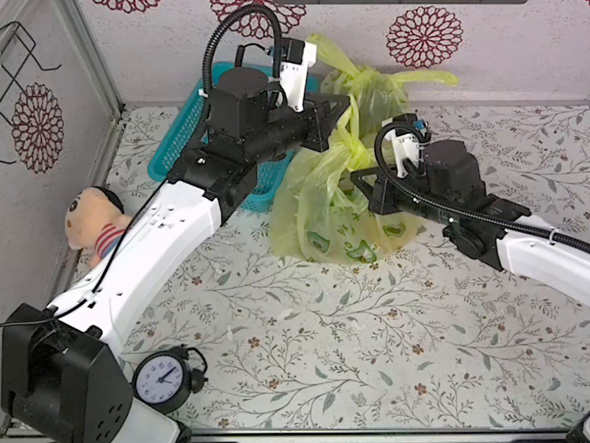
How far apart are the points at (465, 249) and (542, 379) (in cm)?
36.5
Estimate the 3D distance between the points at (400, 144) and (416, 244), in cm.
31.3
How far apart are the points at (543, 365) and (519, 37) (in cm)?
68.3
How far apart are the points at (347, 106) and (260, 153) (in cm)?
17.3
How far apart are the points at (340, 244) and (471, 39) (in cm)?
57.0
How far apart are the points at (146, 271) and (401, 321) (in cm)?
55.0
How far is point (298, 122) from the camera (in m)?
0.66
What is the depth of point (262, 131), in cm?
63.5
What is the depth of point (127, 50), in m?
1.13
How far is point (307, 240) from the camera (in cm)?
87.8
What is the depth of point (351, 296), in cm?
93.3
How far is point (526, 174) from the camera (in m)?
1.11
